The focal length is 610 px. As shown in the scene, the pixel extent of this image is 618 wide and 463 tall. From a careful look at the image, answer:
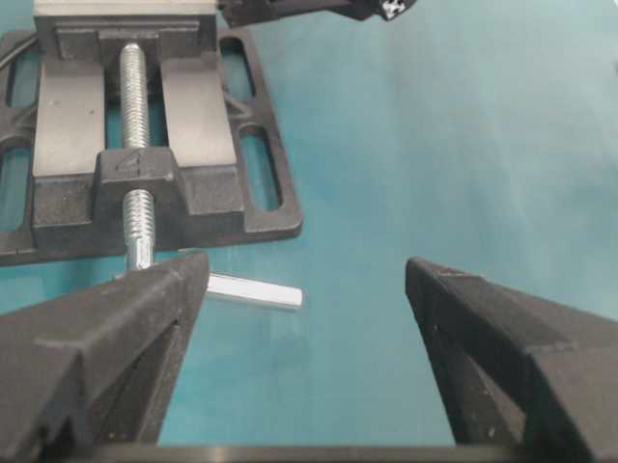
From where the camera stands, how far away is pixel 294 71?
428mm

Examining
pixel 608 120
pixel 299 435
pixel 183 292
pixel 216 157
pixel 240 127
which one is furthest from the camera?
pixel 608 120

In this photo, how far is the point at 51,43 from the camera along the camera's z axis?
0.360m

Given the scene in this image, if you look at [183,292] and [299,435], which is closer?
[183,292]

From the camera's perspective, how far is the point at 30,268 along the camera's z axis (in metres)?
0.307

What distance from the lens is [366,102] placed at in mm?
416

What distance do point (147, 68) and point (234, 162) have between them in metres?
0.097

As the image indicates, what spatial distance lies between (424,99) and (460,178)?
74 millimetres

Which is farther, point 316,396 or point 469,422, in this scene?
point 316,396

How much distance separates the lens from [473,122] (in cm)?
41.6

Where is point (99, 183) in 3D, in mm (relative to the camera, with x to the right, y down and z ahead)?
(-89, -20, 277)

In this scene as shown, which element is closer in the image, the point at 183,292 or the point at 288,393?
the point at 183,292

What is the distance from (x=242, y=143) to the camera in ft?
1.245

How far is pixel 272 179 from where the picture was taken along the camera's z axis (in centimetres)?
36.3

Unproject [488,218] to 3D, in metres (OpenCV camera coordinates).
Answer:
(0.112, -0.005, 0.363)

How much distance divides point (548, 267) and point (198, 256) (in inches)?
9.92

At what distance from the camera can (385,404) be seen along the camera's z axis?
0.931 feet

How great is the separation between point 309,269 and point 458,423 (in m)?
0.200

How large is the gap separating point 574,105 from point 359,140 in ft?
0.555

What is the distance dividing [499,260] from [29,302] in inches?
9.75

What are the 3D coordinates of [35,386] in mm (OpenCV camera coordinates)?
(-38, 23, 88)

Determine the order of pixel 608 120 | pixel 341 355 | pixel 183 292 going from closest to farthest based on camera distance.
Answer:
pixel 183 292 < pixel 341 355 < pixel 608 120

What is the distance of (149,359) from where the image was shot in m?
0.135
